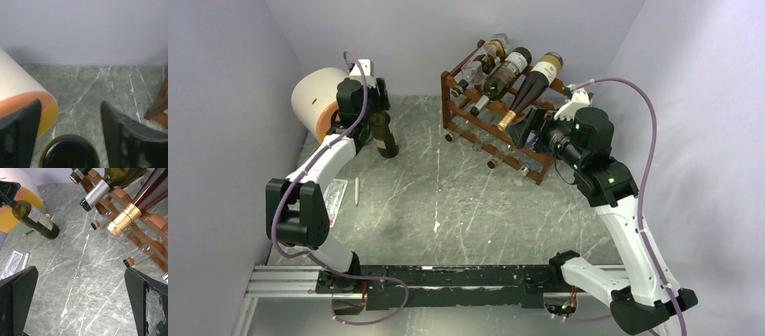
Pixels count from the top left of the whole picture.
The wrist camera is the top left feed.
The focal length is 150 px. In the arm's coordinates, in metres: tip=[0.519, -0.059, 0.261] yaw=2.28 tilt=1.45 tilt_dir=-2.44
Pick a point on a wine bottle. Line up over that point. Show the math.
Wine bottle: pixel (69, 154)
Where the gripper would land: (69, 148)
Offset right in the picture ≈ 0.000 m
Offset up in the picture ≈ -0.052 m
Picture right, in the arm's axes = (cos(yaw), sin(yaw)) = (cos(2.28), sin(2.28)) = (-0.651, 0.759)
Picture up, in the arm's axes = (-sin(yaw), cos(yaw)) = (-0.759, -0.651)
Move = offset right · picture right + offset up · picture up = 0.000 · (-0.651, 0.759) + (-0.052) · (-0.759, -0.651) = (0.039, 0.034) m
Goal = tip + move = (0.519, -0.059) + (0.039, 0.034) = (0.558, -0.025) m
Length of the move = √(0.039² + 0.034²) = 0.052 m
Lined up before moving (within 0.02 m)? 0.052 ≥ 0.02, so no
